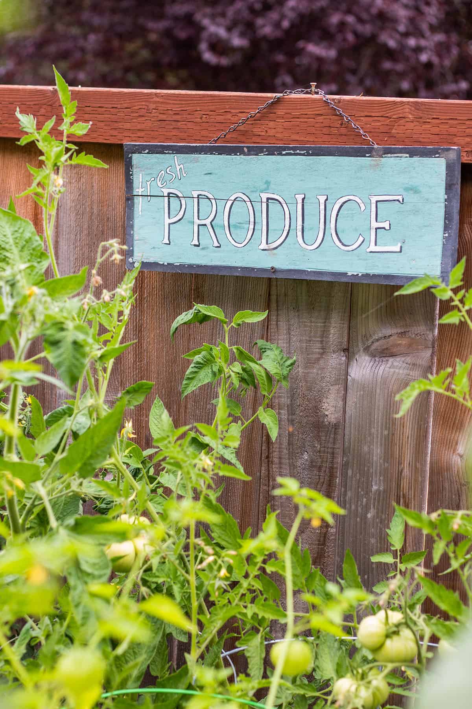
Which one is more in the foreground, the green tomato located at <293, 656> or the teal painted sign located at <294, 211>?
Going with the green tomato.

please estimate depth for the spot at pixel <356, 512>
I'd estimate 1.74 meters.

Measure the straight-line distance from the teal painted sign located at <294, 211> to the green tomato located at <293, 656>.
They're about 0.80 meters apart.

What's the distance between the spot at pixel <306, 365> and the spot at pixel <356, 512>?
approx 0.28 meters

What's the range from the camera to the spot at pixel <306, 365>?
1.75 meters from the camera.

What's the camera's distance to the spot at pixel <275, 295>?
It's about 1.76 meters away.

